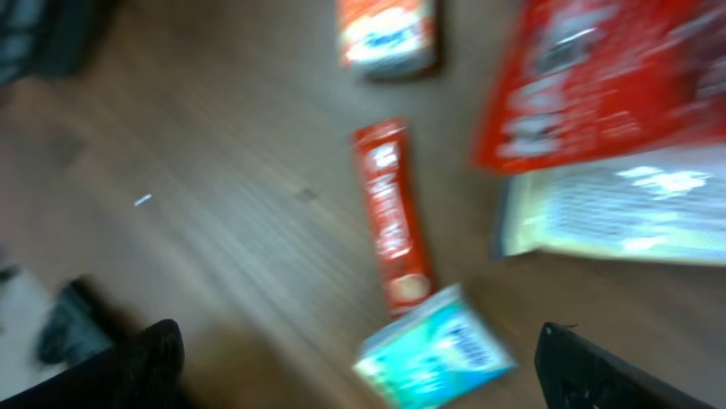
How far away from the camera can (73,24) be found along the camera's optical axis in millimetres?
323

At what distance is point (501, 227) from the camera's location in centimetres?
21.9

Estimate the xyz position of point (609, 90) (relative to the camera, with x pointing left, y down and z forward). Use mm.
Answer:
(-93, -42, 136)

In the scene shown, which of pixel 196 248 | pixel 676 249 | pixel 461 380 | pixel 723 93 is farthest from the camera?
pixel 196 248

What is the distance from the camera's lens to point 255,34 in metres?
0.28

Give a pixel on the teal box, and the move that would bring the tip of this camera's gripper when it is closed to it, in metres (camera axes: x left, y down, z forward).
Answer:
(437,352), offset (-0.043, 0.047, 0.107)

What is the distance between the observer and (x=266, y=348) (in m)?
0.29

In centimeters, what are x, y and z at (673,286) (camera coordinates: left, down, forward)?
(-16.3, 4.3, 18.9)

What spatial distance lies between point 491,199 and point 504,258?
36 mm

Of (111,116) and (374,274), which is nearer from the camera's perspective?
(374,274)

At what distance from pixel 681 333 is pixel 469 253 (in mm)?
112

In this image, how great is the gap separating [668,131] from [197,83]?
0.994 ft

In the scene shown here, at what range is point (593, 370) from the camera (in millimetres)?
72

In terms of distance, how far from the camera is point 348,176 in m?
0.25

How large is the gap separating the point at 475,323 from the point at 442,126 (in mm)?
117

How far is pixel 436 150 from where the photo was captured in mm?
230

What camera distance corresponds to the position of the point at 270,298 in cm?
28.3

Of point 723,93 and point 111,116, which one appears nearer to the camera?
point 723,93
